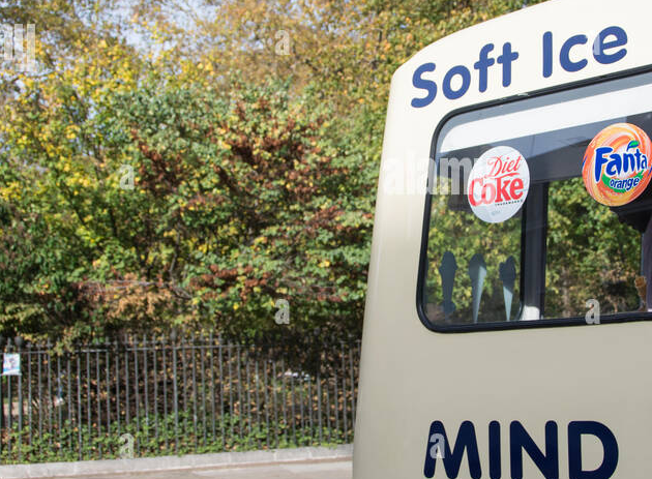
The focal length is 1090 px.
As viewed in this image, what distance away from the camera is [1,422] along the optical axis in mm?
17453

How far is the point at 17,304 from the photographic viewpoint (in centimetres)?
1904

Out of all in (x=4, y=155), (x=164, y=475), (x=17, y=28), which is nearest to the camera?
(x=164, y=475)

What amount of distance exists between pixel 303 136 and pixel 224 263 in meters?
2.47

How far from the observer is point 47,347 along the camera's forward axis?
57.7 ft

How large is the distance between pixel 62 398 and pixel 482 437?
15077 millimetres

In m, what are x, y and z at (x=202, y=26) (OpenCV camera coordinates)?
(-3.91, -6.81, 35.39)

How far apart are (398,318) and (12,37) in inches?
1398

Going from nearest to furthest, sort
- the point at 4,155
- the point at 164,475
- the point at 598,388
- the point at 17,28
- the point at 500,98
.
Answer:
the point at 598,388 → the point at 500,98 → the point at 164,475 → the point at 4,155 → the point at 17,28

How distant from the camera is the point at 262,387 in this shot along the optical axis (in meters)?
18.7

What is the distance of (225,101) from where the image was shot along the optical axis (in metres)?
20.1

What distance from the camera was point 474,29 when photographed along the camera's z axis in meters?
3.74

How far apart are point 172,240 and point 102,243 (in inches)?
48.5

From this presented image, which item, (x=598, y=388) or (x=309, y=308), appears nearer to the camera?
(x=598, y=388)

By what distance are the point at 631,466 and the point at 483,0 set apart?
2125cm

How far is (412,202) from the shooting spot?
3.82m

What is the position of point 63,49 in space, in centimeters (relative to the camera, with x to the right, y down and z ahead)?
(-875, -641, 3772)

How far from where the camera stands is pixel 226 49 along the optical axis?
34561mm

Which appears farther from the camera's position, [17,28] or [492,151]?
[17,28]

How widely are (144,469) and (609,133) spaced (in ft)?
51.1

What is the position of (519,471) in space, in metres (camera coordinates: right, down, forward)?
(0.56, 0.68, 3.15)

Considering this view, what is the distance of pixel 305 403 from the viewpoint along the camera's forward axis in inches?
746

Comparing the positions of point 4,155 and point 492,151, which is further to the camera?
point 4,155
